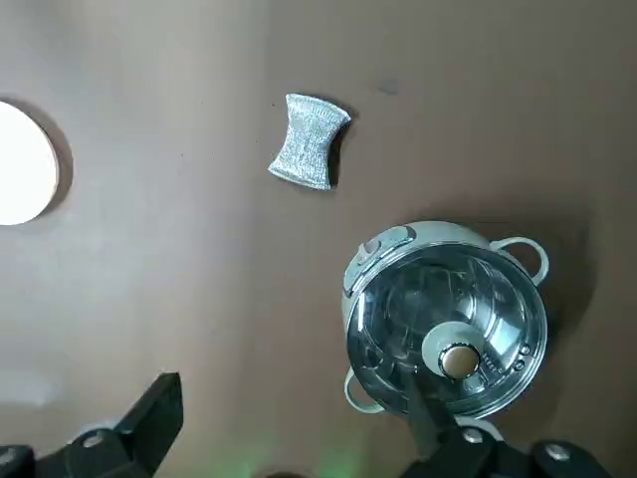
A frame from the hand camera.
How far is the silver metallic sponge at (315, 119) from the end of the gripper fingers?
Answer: 440 millimeters.
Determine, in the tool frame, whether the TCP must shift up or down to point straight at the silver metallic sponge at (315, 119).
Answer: Up.
